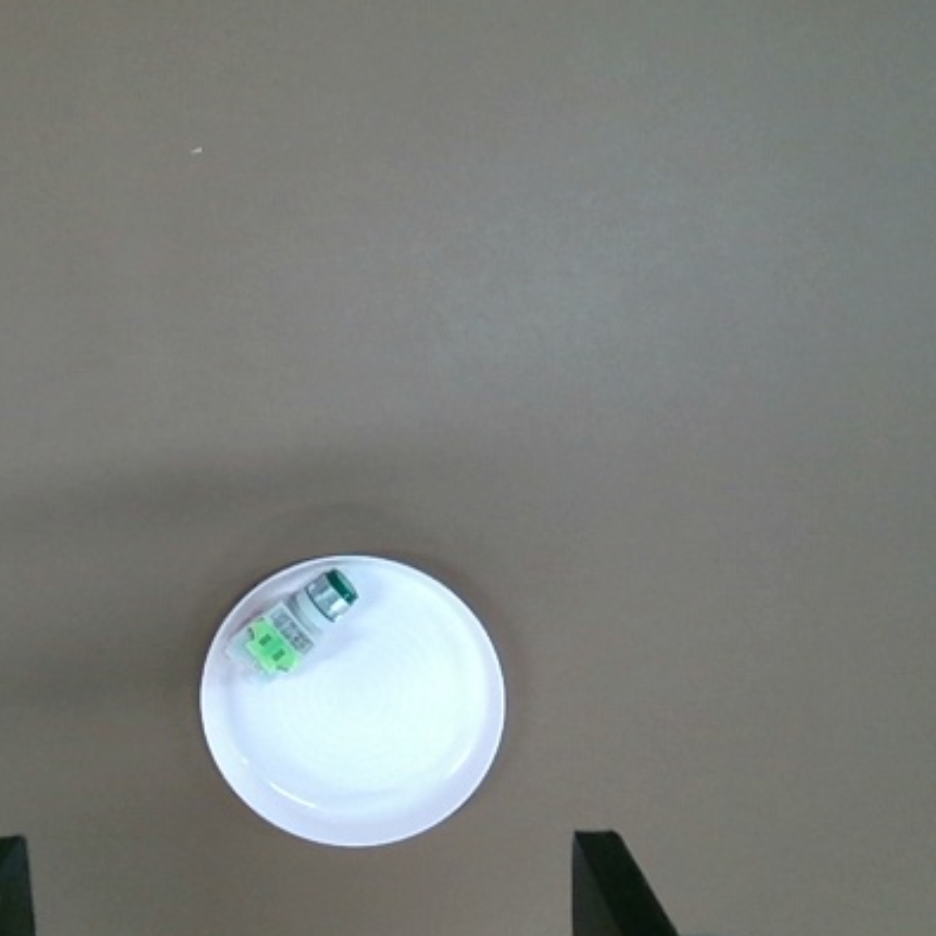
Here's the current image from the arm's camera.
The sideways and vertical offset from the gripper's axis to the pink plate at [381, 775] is 3 cm right and 15 cm down.
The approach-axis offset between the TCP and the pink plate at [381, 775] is 40 cm.
